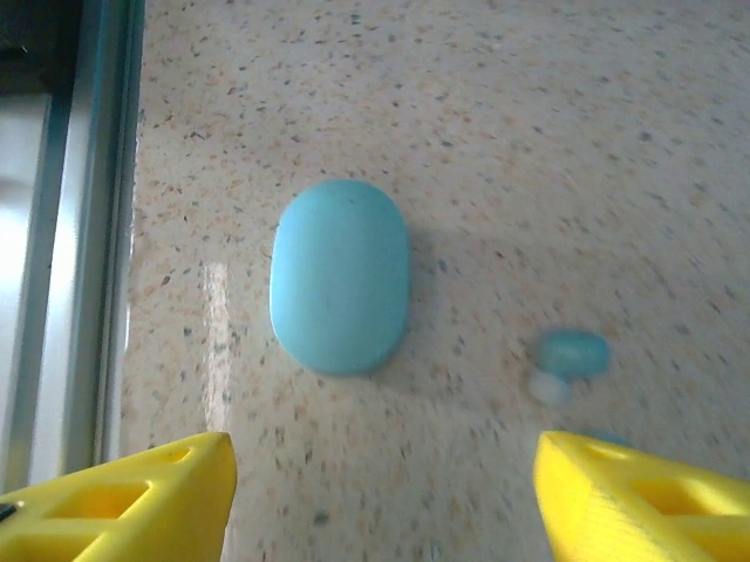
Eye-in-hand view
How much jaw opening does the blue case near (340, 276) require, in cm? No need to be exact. 4 cm.
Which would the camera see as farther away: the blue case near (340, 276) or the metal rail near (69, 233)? The metal rail.
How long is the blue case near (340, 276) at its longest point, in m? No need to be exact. 0.06 m.
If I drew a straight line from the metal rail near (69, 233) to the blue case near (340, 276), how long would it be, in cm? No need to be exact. 11 cm.
